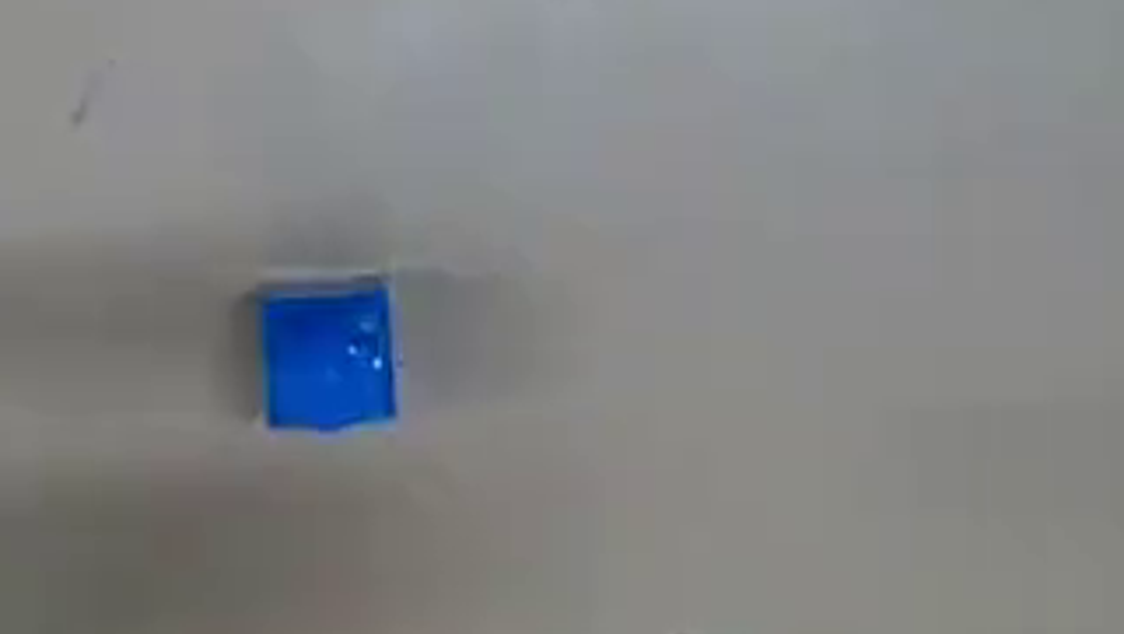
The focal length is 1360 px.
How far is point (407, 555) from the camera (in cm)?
35.6
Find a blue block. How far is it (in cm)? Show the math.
Location: (323, 334)
Opposite edges: (323, 284), (334, 427)
Apparent span = √((334 - 323)² + (427 - 284)²) = 143 px
Physical span ≈ 3.5 cm
Depth = focal length · physical span / apparent span = 1360 · 3.5 / 143 = 33.3 cm
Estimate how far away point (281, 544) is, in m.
0.355
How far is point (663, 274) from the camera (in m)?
0.351
